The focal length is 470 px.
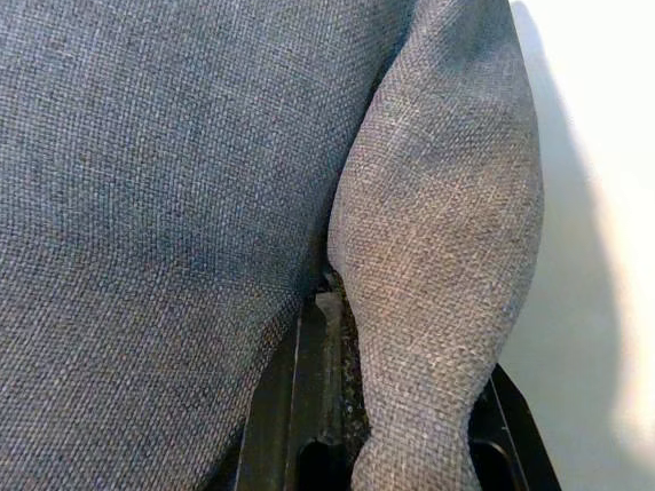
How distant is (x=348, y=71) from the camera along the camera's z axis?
0.308 feet

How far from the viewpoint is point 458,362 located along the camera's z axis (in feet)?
0.209

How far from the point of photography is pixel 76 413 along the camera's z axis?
7.1 centimetres

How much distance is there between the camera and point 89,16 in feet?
0.249

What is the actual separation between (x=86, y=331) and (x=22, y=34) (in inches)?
1.91

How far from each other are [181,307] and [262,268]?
0.016 meters

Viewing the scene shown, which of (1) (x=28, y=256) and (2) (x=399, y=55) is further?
(2) (x=399, y=55)

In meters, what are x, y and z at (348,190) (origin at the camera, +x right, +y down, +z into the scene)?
(0.004, -0.010, 0.086)

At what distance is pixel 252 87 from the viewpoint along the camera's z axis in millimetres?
86

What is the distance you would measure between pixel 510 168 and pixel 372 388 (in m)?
0.047

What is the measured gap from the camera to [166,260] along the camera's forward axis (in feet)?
0.261

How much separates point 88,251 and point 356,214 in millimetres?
45

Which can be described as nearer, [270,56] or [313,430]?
[313,430]

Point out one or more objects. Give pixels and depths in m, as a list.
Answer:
- pillow (442, 267): 0.072 m

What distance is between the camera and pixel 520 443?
6.3 cm

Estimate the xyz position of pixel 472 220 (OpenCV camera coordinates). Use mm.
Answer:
(24, -4, 76)

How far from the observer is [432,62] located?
0.308 ft
